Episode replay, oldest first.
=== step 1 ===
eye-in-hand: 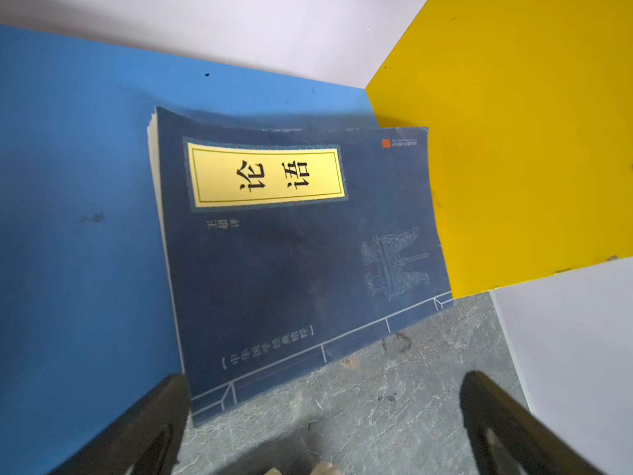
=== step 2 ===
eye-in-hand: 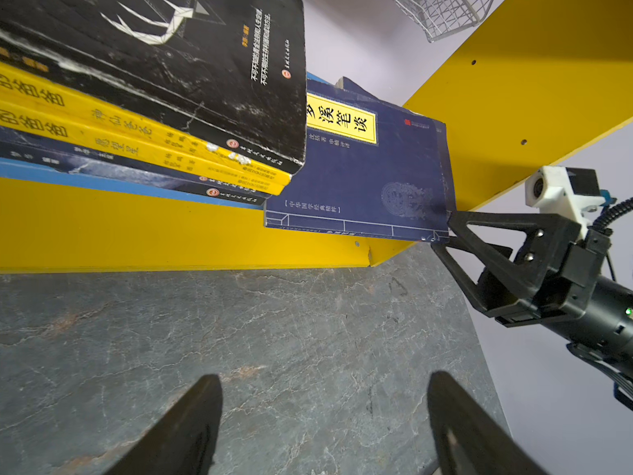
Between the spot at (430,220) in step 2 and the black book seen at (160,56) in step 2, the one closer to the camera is the black book seen at (160,56) in step 2.
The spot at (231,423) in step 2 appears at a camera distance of 11 inches.
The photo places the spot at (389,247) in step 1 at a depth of 8 inches.
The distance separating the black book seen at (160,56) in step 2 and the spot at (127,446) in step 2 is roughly 11 inches.
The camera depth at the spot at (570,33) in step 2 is 11 inches.
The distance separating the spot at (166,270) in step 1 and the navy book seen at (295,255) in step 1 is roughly 3 inches.
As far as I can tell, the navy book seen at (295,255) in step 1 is 6 inches from the camera.
